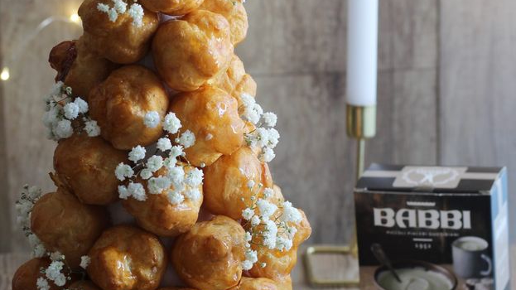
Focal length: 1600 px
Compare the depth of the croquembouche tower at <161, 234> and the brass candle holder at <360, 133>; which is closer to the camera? The croquembouche tower.
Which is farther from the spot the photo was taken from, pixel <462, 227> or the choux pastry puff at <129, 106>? Pixel <462, 227>.
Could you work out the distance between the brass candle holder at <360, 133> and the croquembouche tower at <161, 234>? 0.449 m.
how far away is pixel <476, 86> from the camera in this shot 1.648 m.
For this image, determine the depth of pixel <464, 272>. 1.184 m.
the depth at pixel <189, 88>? 0.933 m.
